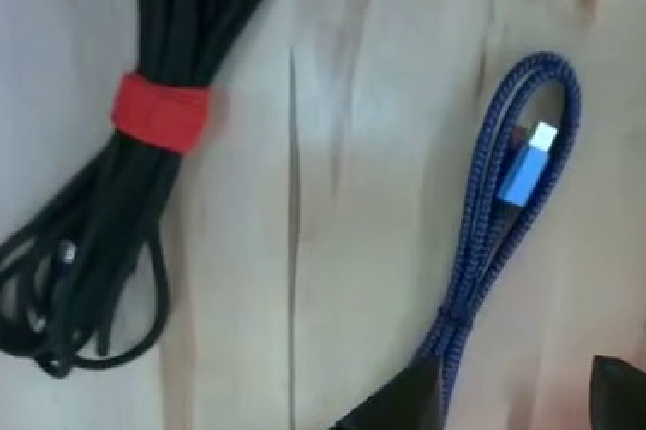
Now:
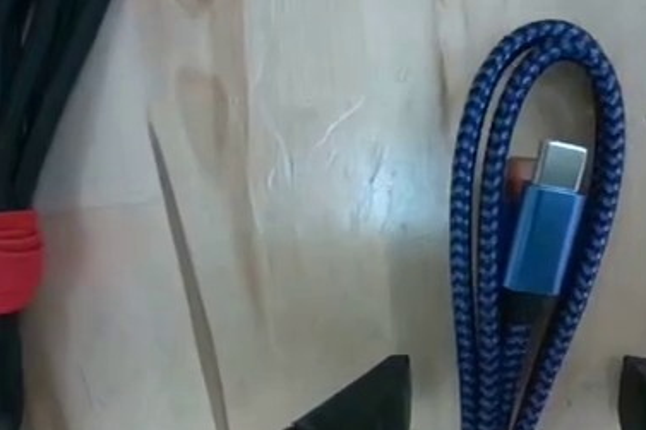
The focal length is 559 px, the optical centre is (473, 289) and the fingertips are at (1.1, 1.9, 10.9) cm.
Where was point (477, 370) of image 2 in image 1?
[470, 241]
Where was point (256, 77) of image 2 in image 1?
[368, 38]
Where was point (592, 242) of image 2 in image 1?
[548, 182]
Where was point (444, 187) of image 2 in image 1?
[469, 130]
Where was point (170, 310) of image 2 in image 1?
[276, 169]
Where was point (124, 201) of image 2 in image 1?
[260, 94]
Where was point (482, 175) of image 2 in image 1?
[498, 132]
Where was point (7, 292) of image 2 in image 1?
[185, 138]
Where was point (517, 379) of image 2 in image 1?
[490, 250]
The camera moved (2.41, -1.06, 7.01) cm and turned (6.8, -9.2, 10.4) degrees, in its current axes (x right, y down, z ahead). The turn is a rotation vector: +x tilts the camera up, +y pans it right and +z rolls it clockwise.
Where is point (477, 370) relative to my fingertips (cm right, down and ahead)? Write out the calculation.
Match in image 1: (470, 241)
Lens distortion: small
With the camera's turn undone = (470, 241) rotated by (-6.8, 9.2, -10.4) degrees = (557, 300)
Shift in x = 557 - 477 = 80 px
Pixels from centre = 557 - 473 = 84 px
Depth = (focal length · move right - pixels from centre · move ahead) / shift = (559 · 2.41 - 84 · 7.01) / 80 = (1347.19 - 588.84) / 80 = 758.35 / 80 = 9.5 cm
Right of the camera = (x - centre x) · depth / focal length = (477 - 473) · 9.5 / 559 = 0.1 cm
Down from the camera = (y - centre y) · depth / focal length = (370 - 289) · 9.5 / 559 = 1.4 cm
Offset = (right, down, depth) - fingertips = (0.1, 1.4, 9.5) - (1.1, 1.9, 10.9) = (-1.0, -0.5, -1.4) cm
Between the fingers? yes
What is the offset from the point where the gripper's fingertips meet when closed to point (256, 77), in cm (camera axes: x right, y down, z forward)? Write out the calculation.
Match in image 1: (368, 38)
Lens distortion: small
With the camera's turn undone = (368, 38) rotated by (-6.8, 9.2, -10.4) degrees = (426, 132)
Shift in x = 426 - 256 = 170 px
Pixels from centre = 426 - 473 = -47 px
Depth = (focal length · move right - pixels from centre · move ahead) / shift = (559 · 2.41 - (-47) · 7.01) / 170 = (1347.19 - (-329.47)) / 170 = 1676.66 / 170 = 9.9 cm
Right of the camera = (x - centre x) · depth / focal length = (256 - 473) · 9.9 / 559 = -3.8 cm
Down from the camera = (y - centre y) · depth / focal length = (77 - 289) · 9.9 / 559 = -3.8 cm
Offset = (right, down, depth) - fingertips = (-3.8, -3.8, 9.9) - (1.1, 1.9, 10.9) = (-4.9, -5.7, -1.0) cm
Between the fingers? no
